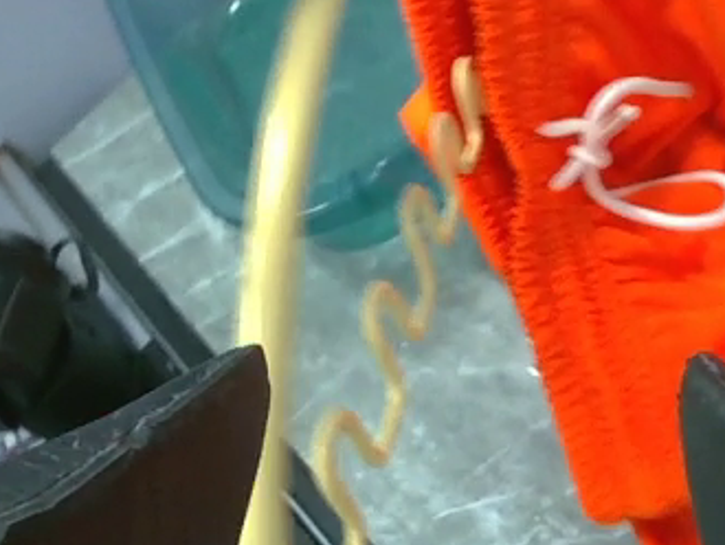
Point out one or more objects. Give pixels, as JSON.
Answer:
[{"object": "hanger", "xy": [288, 229]}]

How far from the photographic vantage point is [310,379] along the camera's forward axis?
0.492m

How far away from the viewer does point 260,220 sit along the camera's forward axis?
0.624 ft

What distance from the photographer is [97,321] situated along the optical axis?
22.87 inches

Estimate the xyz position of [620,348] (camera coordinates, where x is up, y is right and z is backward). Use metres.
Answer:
(-0.031, 0.104, -0.338)

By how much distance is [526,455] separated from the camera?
1.342 ft

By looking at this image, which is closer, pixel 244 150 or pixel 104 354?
pixel 104 354

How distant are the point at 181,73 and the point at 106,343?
8.09 inches

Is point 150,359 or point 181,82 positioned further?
point 181,82

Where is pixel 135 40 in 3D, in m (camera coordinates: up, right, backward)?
(0.153, -0.148, -0.595)

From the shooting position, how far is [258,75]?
2.133 feet

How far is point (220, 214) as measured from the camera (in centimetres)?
47.1

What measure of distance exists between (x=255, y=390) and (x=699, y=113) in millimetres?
308

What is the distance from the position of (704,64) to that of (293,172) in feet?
0.839

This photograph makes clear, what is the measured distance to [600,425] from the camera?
33.2cm

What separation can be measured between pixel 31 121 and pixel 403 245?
390 mm

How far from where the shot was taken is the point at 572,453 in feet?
1.113

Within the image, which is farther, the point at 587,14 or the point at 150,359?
the point at 150,359
